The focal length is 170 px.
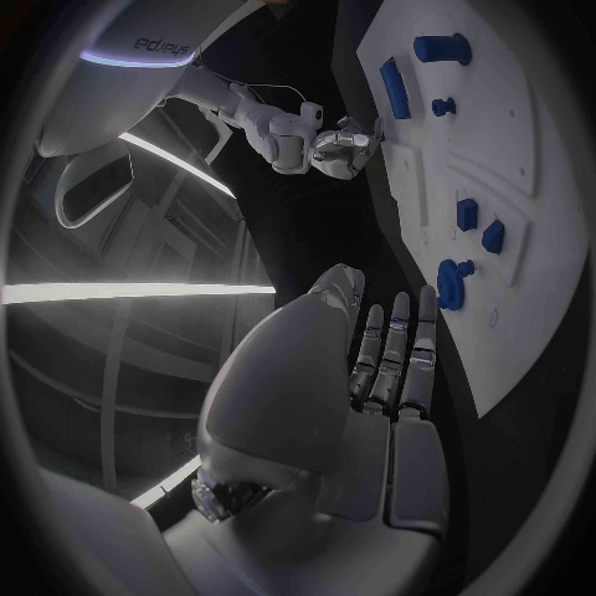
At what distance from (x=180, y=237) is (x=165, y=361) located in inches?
50.51

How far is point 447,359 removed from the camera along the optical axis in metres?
0.243

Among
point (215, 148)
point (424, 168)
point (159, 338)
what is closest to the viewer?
point (424, 168)

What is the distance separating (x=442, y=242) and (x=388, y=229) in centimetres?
36.1

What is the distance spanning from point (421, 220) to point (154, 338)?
7.514 ft

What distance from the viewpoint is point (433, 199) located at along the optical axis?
0.178 m

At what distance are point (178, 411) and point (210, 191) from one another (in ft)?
8.896

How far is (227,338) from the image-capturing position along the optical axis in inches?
90.80

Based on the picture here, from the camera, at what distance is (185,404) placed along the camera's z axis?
5.642ft

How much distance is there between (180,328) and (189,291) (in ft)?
2.736

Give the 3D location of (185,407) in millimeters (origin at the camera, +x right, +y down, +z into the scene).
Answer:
(-1505, 1151, 1711)

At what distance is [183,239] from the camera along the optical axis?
6.152ft

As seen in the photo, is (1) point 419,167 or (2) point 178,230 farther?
(2) point 178,230

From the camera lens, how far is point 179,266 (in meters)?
1.788

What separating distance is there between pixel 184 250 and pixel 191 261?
160 mm

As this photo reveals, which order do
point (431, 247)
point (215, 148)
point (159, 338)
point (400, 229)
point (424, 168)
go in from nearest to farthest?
point (424, 168) → point (431, 247) → point (400, 229) → point (215, 148) → point (159, 338)

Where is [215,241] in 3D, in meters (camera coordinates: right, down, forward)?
(-1.331, -0.716, 2.366)

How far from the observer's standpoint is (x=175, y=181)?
1.696 meters

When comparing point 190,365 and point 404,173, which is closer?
point 404,173

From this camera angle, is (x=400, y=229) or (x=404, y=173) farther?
(x=400, y=229)

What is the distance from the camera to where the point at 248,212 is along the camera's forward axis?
4.822 ft

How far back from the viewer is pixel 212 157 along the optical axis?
1105 millimetres

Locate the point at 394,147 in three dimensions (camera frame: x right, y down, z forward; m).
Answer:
(0.166, -0.214, 0.221)
